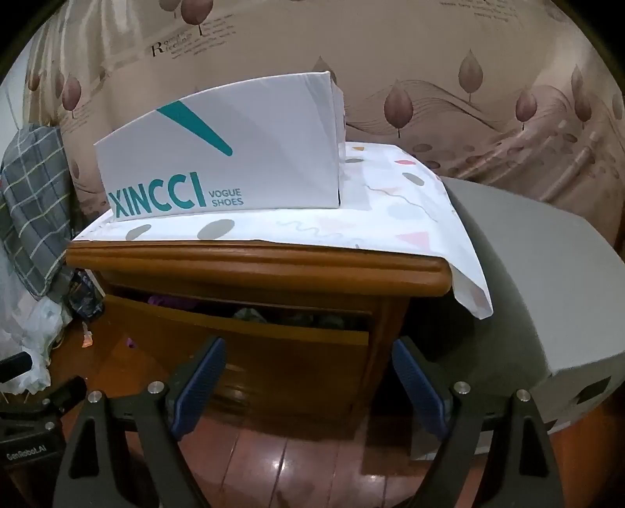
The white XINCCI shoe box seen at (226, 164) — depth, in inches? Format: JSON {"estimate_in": 7.1}
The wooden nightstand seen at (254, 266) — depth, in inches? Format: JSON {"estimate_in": 6.3}
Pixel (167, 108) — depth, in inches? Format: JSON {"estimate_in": 5.7}
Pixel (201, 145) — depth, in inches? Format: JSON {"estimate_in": 6.7}
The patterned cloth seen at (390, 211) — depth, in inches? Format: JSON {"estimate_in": 7.3}
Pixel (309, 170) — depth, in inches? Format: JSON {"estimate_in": 7.0}
